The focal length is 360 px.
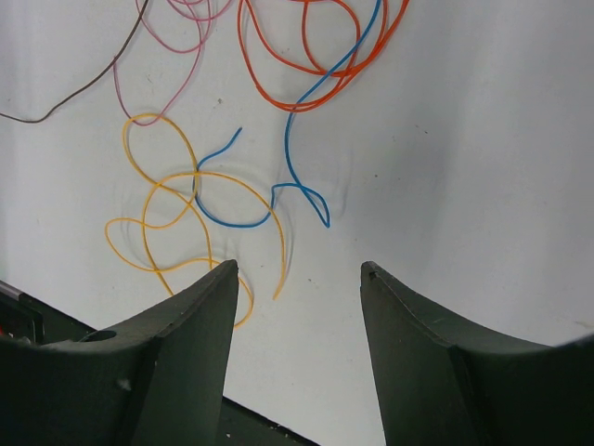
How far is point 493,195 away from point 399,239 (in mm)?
59

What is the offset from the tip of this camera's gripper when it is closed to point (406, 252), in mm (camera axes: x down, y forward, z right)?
(0, 81, 68)

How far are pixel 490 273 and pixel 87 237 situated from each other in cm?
35.4

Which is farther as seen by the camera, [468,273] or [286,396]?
[286,396]

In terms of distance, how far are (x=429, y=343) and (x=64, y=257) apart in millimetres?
413

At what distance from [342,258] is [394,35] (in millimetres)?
141

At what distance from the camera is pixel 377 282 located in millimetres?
117

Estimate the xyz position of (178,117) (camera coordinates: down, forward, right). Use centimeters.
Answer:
(-8.4, 28.1, -9.5)

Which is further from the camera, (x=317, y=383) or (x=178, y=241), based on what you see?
(x=178, y=241)

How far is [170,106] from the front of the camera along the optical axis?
28.3 centimetres

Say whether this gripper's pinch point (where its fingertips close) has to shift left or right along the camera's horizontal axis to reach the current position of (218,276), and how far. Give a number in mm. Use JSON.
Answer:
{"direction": "left", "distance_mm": 26}

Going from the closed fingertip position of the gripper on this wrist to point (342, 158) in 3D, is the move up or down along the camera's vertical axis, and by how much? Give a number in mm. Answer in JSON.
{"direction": "up", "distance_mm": 60}

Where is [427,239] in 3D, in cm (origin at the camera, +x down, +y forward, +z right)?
(0.8, 22.3, 7.8)

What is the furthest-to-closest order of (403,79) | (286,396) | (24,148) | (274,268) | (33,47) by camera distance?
(24,148) > (33,47) > (286,396) > (274,268) > (403,79)

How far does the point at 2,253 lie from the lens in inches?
16.72

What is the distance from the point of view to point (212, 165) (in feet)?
0.911

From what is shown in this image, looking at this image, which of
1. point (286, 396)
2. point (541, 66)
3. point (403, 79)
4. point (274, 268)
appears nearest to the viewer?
point (541, 66)

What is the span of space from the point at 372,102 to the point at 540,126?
9.1 cm

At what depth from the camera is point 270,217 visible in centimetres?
26.6

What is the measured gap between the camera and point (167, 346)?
72mm

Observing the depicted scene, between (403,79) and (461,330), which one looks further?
(403,79)

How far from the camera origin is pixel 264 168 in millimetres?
259

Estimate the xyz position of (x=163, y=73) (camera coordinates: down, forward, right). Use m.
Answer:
(-0.117, 0.279, -0.106)

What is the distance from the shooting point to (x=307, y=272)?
0.862ft

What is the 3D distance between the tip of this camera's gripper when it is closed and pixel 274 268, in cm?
12.6

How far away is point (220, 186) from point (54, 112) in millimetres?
197

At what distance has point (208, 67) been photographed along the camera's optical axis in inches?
10.28
